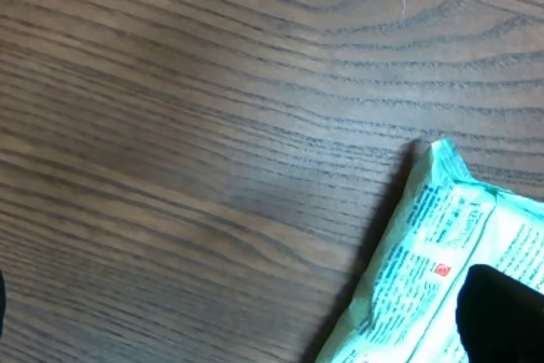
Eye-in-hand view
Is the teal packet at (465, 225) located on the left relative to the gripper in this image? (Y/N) N
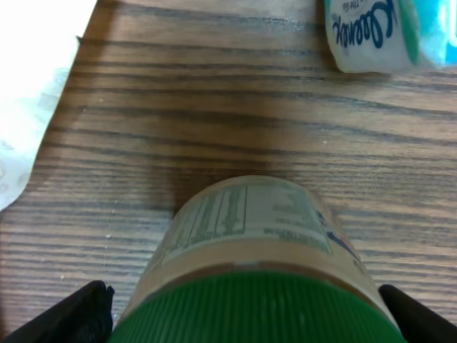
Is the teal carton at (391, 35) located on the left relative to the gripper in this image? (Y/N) N
